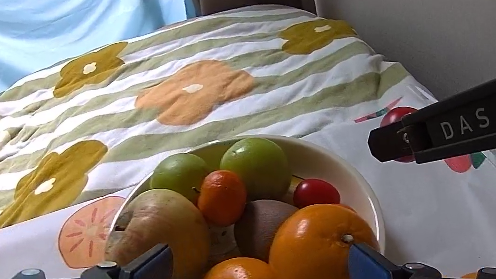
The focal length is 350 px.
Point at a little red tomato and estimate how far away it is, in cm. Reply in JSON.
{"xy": [315, 191], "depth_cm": 25.5}
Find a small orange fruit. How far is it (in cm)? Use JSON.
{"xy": [224, 197], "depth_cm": 23.0}
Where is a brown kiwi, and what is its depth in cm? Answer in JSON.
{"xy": [261, 228], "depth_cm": 22.2}
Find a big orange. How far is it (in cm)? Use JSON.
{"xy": [321, 258], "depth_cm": 16.7}
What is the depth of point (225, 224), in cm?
23.2
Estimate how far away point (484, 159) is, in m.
0.243
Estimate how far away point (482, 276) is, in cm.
8.7
